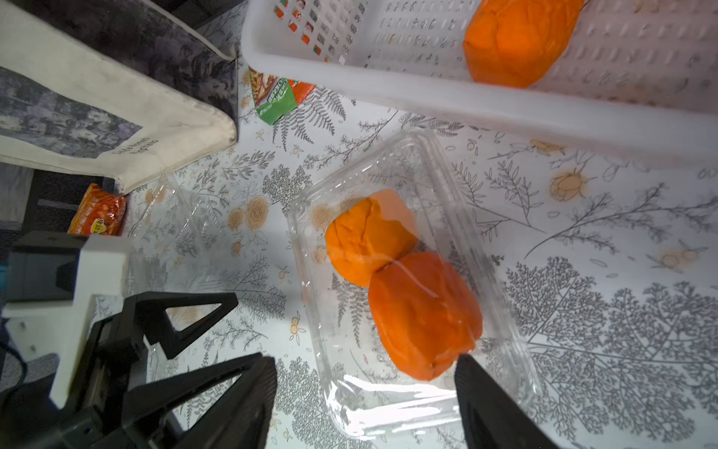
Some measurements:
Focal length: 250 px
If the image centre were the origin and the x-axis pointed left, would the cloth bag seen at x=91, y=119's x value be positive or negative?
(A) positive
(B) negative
(A)
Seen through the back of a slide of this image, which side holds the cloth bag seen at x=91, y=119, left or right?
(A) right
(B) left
(A)
